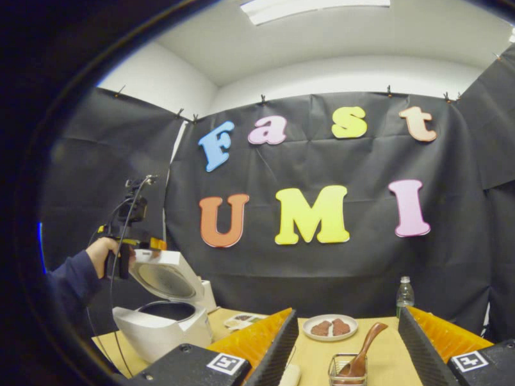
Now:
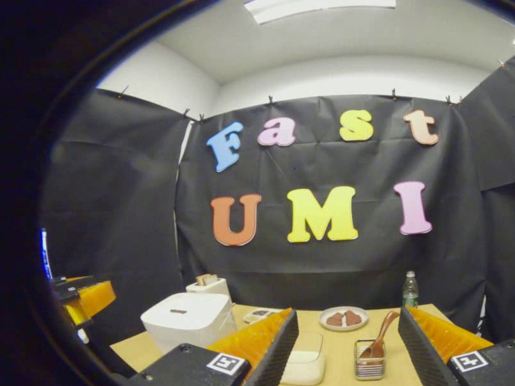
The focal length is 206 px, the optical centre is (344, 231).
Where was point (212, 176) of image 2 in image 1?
[202, 176]
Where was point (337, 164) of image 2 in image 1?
[328, 163]
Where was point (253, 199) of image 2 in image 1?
[241, 199]
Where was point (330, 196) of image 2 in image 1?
[320, 195]
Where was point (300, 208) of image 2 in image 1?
[289, 208]
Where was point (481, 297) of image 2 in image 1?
[485, 304]
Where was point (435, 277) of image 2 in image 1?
[434, 283]
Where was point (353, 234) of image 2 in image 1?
[345, 236]
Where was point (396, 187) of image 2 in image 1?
[391, 186]
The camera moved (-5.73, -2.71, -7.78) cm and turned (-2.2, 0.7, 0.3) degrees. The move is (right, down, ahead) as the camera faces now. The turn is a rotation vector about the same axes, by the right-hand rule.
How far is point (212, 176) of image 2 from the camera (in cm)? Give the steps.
In image 1: (202, 176)
Lens distortion: too large to triangulate
Depth by eye ≈ 102.5 cm
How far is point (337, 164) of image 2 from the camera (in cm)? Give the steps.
In image 1: (328, 163)
Lens distortion: too large to triangulate
Depth by eye ≈ 106.9 cm
